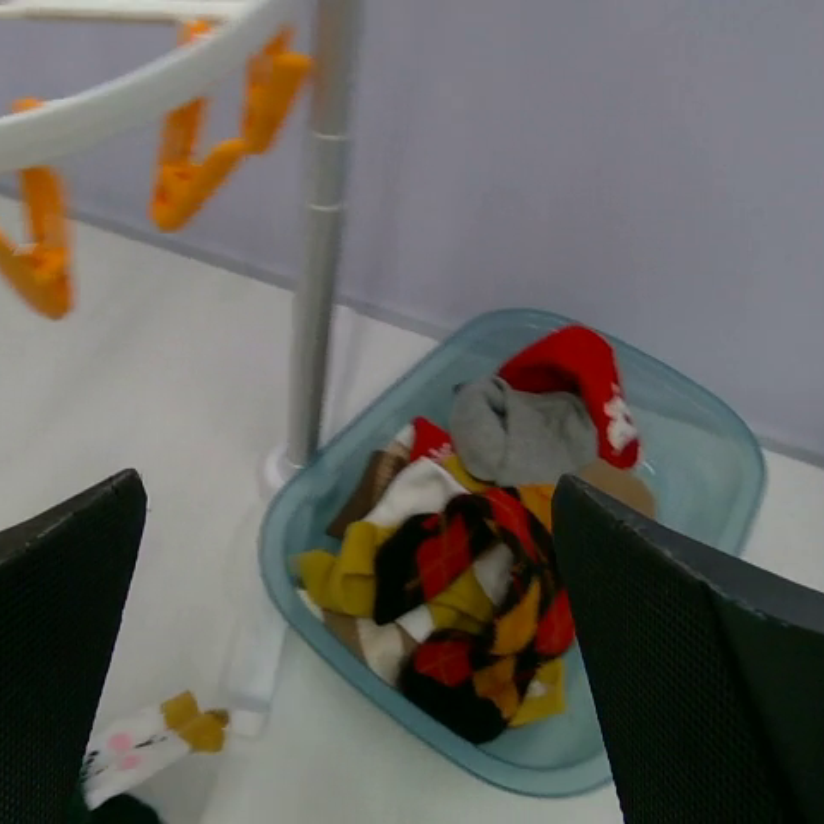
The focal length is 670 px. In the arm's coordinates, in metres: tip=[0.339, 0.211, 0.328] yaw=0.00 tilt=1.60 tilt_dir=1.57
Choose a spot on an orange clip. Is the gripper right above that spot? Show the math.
Orange clip: pixel (36, 270)
Where the gripper would land: (275, 800)
Offset right in the picture ≈ -0.097 m
Offset up in the picture ≈ 0.088 m
Picture right, in the arm's axes = (cos(yaw), sin(yaw)) = (cos(0.00), sin(0.00)) = (1.000, 0.000)
Picture up, in the arm's axes = (-sin(yaw), cos(yaw)) = (0.000, 1.000)
Move = offset right × picture right + offset up × picture up = -0.097 × (1.000, 0.000) + 0.088 × (0.000, 1.000) = (-0.097, 0.088) m
New position = tip + move = (0.339, 0.211) + (-0.097, 0.088) = (0.242, 0.299) m
Distance to move = √((-0.097)² + 0.088²) = 0.131 m
Lined up (within 0.02 m)? 0.131 ≥ 0.02, so no
